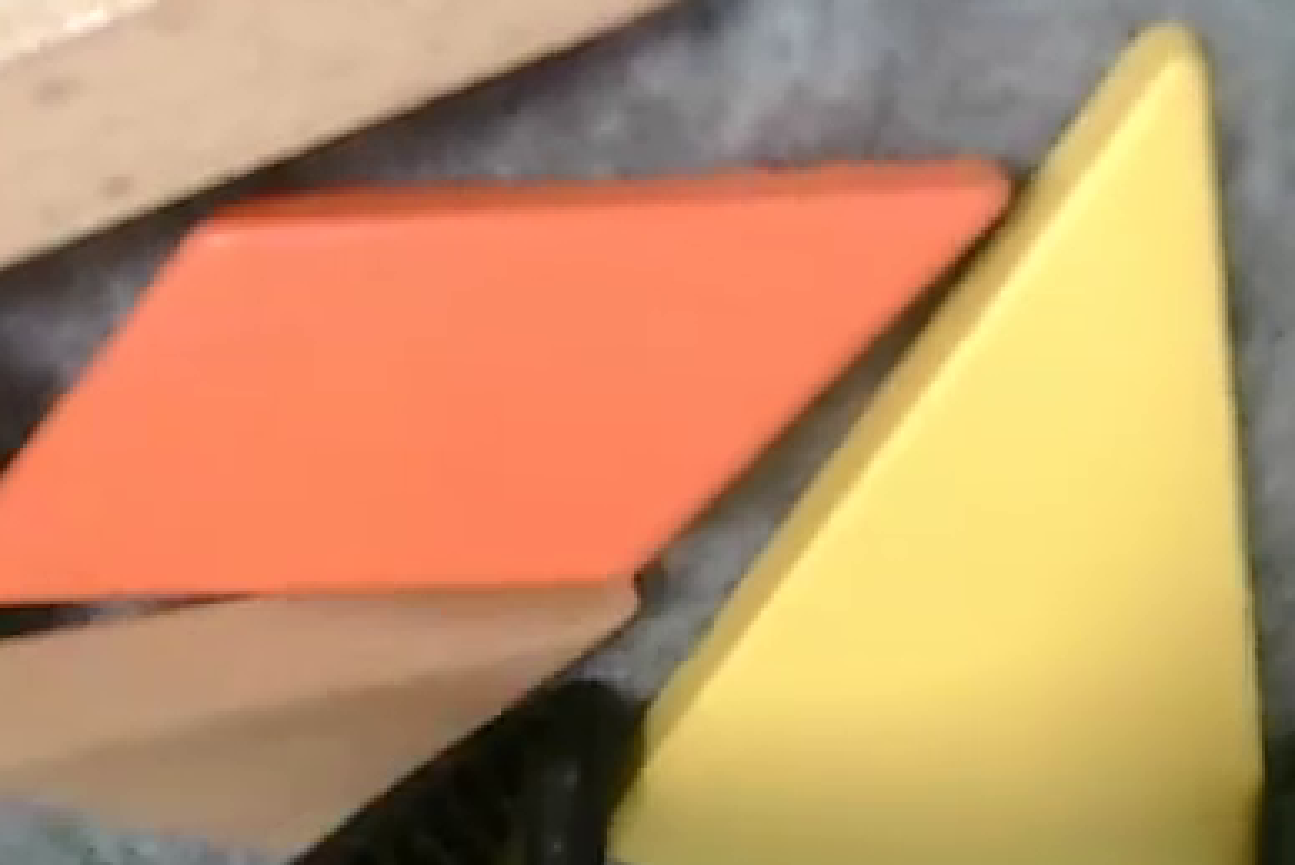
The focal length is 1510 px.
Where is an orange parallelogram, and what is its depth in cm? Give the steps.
Pixel: (452, 385)
Edge pixels: (459, 184), (481, 584)
Span in the image = √((481 − 459)² + (584 − 184)²) = 401 px
Actual span ≈ 2.6 cm
Distance = focal length × actual span ÷ span in the image = 1510 × 2.6 ÷ 401 = 9.8 cm
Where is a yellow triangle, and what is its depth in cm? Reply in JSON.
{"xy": [1016, 606], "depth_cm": 10.2}
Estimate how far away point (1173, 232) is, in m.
0.090
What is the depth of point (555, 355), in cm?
9.2
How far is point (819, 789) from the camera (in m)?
0.109
